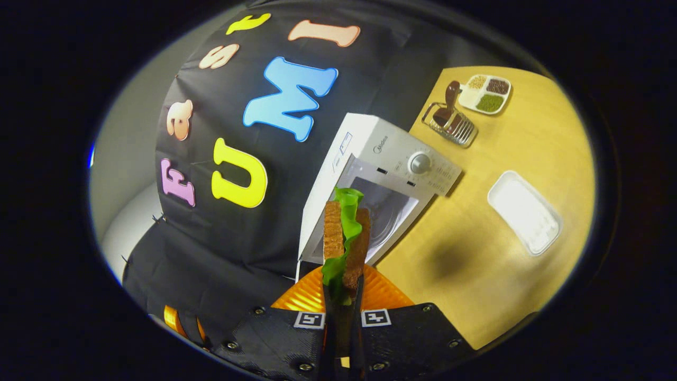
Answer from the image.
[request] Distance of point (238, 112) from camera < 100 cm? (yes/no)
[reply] yes
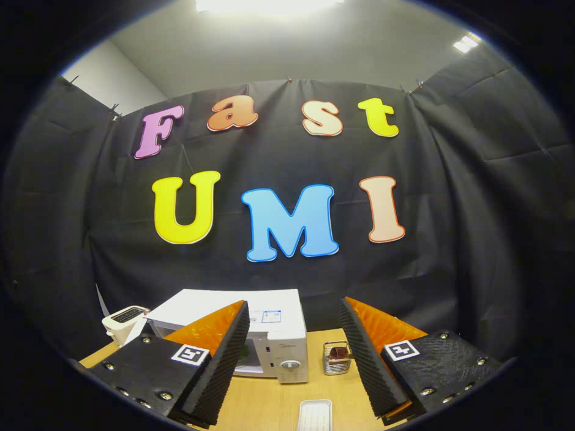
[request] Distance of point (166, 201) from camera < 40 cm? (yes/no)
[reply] no
